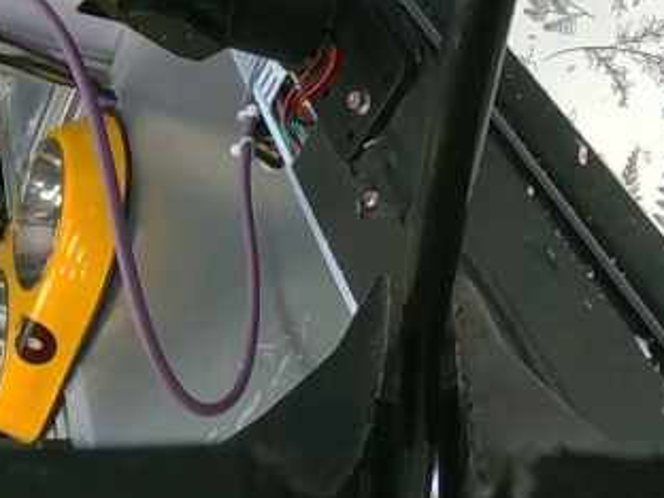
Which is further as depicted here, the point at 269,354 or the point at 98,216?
the point at 98,216

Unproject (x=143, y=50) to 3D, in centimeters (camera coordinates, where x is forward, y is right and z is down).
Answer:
(75.9, -16.7, -17.9)

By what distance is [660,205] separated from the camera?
0.30 m

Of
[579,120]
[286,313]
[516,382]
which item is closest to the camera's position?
[516,382]

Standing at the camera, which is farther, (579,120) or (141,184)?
(141,184)

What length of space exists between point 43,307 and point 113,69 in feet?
0.77

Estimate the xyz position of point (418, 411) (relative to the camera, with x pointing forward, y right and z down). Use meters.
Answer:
(0.119, 0.012, 0.023)

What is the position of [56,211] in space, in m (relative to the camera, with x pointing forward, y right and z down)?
(0.785, -0.247, -0.035)

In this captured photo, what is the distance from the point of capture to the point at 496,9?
86 mm

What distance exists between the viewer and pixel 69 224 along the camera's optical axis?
0.73 meters

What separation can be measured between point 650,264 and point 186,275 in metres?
0.39

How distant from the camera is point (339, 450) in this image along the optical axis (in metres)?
0.08

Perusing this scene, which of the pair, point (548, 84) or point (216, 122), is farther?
point (216, 122)

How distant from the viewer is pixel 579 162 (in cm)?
33.6

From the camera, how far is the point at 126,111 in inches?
30.49

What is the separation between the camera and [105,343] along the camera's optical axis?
738mm

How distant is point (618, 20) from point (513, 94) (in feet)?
0.20

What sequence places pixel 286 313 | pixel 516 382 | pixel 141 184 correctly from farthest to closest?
1. pixel 141 184
2. pixel 286 313
3. pixel 516 382

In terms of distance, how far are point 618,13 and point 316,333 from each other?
0.24 meters

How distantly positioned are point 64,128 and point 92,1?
38.8 centimetres

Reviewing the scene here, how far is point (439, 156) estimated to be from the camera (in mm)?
99

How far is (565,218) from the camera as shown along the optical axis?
1.112ft

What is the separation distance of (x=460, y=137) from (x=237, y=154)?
47.5cm
